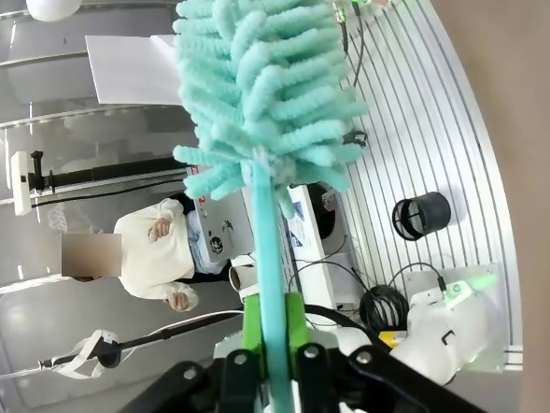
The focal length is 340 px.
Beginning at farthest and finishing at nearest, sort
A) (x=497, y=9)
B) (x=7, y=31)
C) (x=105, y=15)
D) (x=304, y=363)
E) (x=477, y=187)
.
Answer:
1. (x=105, y=15)
2. (x=7, y=31)
3. (x=477, y=187)
4. (x=497, y=9)
5. (x=304, y=363)

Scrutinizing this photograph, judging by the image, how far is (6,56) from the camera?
78.37 inches

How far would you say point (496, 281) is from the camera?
0.539m

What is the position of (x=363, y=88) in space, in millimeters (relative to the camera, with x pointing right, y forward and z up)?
(215, 761, 285)

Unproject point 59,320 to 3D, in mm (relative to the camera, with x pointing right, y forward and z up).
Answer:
(-1504, 1918, -794)

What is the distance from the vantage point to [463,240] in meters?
0.601

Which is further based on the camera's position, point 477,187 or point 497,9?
point 477,187

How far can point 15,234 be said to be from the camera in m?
1.875

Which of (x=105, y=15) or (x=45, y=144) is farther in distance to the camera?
(x=105, y=15)

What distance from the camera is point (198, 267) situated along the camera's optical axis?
1.814 meters

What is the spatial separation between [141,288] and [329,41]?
1835mm

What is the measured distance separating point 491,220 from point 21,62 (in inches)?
126.62

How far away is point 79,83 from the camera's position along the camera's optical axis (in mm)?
2377

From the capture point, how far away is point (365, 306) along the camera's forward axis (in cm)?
82.4

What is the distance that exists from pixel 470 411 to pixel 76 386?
2619 mm

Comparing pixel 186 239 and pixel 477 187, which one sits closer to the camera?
pixel 477 187

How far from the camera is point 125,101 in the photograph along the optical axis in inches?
24.03

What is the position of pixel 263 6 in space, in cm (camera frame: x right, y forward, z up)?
(-0.4, 11.6, 7.9)

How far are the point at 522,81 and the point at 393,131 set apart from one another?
382 mm

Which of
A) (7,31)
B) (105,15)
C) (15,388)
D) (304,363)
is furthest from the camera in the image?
(105,15)

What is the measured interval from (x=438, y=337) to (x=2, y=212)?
260.2cm

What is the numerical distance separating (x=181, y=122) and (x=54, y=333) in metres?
2.030

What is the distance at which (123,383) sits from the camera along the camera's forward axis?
200.1 cm
